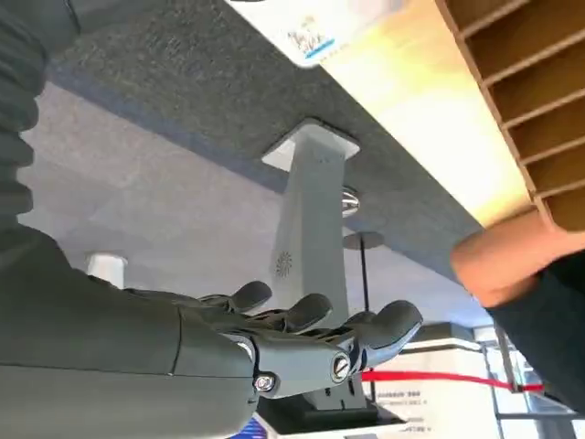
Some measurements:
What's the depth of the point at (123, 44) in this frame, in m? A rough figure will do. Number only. 1.17
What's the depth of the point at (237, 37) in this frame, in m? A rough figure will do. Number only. 1.15
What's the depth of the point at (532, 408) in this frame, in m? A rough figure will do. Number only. 4.98
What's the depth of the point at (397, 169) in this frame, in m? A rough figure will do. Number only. 1.82
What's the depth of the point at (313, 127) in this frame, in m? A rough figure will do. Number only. 1.48
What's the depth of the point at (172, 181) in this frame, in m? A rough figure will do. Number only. 1.88
